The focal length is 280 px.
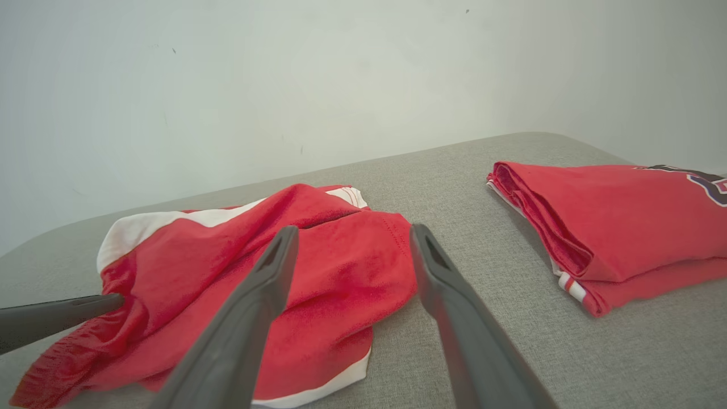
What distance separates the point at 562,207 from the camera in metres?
0.209

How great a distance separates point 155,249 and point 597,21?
80.9 cm

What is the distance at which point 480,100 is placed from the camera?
58.6cm

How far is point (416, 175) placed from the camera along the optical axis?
0.373m

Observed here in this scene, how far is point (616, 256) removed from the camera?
17.7cm

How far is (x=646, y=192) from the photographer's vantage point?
0.704 ft

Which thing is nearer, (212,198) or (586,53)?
(212,198)

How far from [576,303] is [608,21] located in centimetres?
65.5

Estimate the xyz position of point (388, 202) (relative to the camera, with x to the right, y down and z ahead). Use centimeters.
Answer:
(2.7, -2.6, 32.2)

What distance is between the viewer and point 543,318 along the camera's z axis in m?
0.180

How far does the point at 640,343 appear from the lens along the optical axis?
0.156m

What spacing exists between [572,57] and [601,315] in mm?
616

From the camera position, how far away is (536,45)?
1.760 feet

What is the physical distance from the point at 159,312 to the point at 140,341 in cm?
2.4

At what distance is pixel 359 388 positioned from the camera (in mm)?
169

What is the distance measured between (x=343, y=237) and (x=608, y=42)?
0.709m

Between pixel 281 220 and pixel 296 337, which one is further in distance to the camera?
pixel 281 220

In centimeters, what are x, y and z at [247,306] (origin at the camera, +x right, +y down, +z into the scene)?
(-3.1, 2.2, 7.4)

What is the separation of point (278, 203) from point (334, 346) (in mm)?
146

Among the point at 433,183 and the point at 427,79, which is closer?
the point at 433,183

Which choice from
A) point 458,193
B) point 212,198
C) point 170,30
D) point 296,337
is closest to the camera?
point 296,337

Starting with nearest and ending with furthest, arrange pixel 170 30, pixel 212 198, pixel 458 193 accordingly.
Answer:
pixel 458 193
pixel 212 198
pixel 170 30

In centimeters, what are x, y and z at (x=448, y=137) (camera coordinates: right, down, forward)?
(19.0, -19.7, 62.3)
